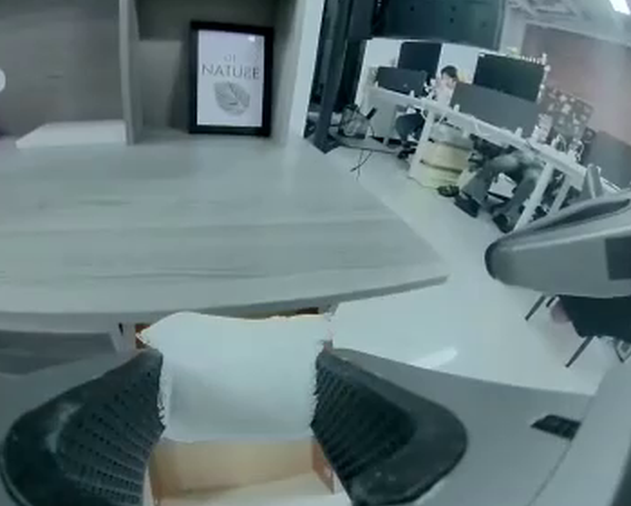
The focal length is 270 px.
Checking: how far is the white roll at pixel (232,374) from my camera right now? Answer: Around 8.9 centimeters
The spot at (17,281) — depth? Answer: Around 11.2 centimeters
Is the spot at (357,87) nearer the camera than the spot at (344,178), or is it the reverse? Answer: The spot at (344,178)
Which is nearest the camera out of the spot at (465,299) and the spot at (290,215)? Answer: The spot at (290,215)
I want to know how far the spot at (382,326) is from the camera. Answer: Around 120.6 centimeters
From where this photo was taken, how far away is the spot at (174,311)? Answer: Around 14.7 centimeters
